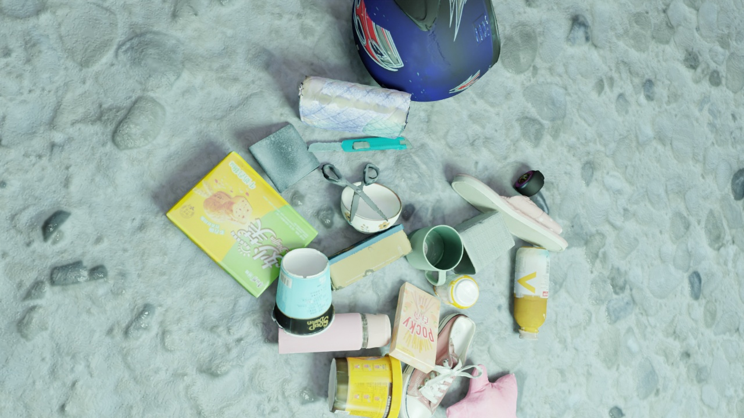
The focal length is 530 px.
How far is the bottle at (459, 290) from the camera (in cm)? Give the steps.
Edges: (434, 291), (479, 291)
Real size across the line of sight ≈ 8.6 cm
Apparent size = 479 - 434 = 45 px
Distance from the camera = focal length × real size / apparent size = 530 × 8.6 / 45 = 101.3 cm
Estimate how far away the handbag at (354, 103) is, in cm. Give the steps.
Edges: (298, 99), (407, 117)
Real size across the line of sight ≈ 19.8 cm
Apparent size = √((407 - 298)² + (117 - 99)²) = 110 px
Distance from the camera = focal length × real size / apparent size = 530 × 19.8 / 110 = 95.4 cm
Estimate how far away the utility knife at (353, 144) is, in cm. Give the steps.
Edges: (308, 147), (409, 142)
Real size across the line of sight ≈ 19.7 cm
Apparent size = √((409 - 308)² + (147 - 142)²) = 101 px
Distance from the camera = focal length × real size / apparent size = 530 × 19.7 / 101 = 103.4 cm
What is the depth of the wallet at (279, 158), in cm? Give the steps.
Edges: (269, 135), (300, 179)
Real size across the line of sight ≈ 9.8 cm
Apparent size = √((300 - 269)² + (179 - 135)²) = 54 px
Distance from the camera = focal length × real size / apparent size = 530 × 9.8 / 54 = 96.2 cm
